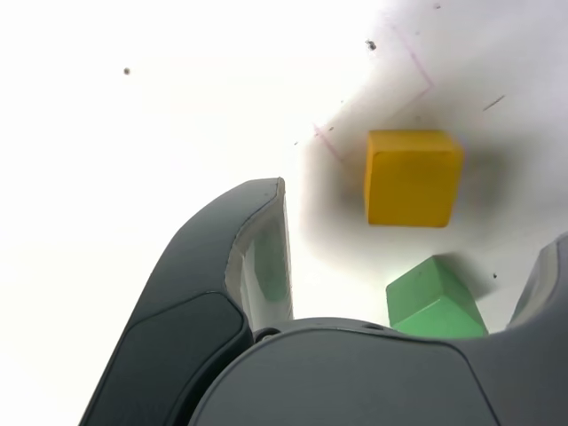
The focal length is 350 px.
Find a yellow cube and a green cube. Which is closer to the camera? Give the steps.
Yellow cube: at (414, 176), depth ≈ 16.2 cm
Green cube: at (436, 297), depth ≈ 19.7 cm
Compare the depths: 16.2 < 19.7
Closer to the camera: yellow cube
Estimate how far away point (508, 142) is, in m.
0.185
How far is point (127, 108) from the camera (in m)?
0.215
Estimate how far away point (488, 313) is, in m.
0.238
